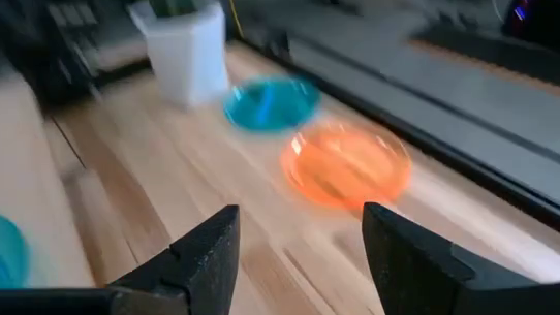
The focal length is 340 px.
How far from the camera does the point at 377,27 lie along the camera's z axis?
9.768 ft

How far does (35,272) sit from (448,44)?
2.98 metres

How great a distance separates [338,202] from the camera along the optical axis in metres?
0.39

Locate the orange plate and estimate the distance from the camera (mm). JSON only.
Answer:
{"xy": [346, 165], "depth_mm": 439}

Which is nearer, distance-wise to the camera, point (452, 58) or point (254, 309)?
point (254, 309)

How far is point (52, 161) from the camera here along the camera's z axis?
0.855 ft

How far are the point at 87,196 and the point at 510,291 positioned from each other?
0.48m

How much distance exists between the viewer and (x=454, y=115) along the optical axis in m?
1.97

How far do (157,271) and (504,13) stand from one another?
3.32 m

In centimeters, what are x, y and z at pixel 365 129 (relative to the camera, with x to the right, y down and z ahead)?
(12.2, -4.0, 49.0)

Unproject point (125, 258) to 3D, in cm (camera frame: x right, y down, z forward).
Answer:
(-16.7, 10.9, 35.6)

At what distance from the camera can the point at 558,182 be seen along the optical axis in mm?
1544

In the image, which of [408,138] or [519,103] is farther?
[519,103]

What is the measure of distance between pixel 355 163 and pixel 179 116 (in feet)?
0.98

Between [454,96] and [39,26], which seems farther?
[454,96]

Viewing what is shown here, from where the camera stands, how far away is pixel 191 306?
0.06 meters

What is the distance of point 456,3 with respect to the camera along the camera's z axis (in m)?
3.23

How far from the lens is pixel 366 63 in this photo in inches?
98.82
